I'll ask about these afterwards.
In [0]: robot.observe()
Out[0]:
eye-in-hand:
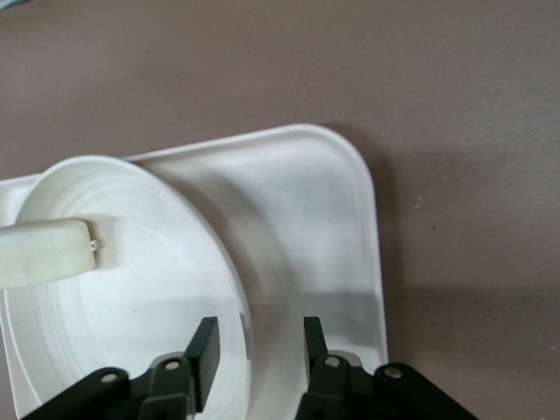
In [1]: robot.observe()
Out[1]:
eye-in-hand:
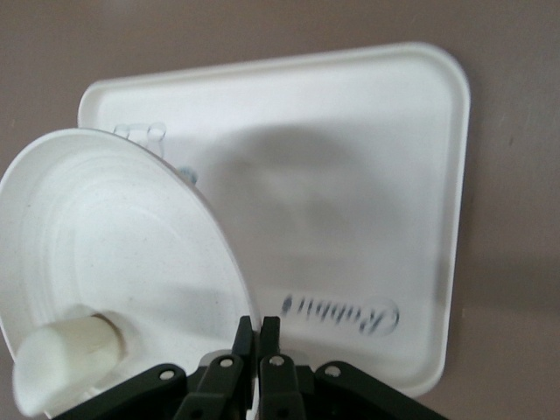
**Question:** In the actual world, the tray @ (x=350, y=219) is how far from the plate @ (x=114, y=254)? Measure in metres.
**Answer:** Close to 0.148 m.

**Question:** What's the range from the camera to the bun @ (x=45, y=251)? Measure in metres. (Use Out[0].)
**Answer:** Depth: 0.188 m.

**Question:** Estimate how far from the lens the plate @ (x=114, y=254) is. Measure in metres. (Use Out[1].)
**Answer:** Roughly 0.205 m from the viewpoint.

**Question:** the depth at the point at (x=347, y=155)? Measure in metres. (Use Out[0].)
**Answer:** The camera is 0.156 m from the point at (x=347, y=155).

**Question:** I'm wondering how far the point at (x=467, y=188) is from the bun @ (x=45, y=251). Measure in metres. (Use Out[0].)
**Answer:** I'd say 0.218 m.

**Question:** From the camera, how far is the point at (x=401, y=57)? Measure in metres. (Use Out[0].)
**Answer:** 0.146 m or so.

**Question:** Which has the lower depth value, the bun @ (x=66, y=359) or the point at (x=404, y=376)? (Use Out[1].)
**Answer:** Pretty sure it's the bun @ (x=66, y=359).

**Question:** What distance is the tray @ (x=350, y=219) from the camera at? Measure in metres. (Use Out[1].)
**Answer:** Close to 0.219 m.

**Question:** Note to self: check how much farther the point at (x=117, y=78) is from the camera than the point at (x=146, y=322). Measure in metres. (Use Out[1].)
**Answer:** About 0.071 m further away.

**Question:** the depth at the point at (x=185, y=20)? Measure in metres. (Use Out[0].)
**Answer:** It's about 0.189 m away.

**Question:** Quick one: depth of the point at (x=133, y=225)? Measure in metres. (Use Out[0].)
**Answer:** Around 0.194 m.

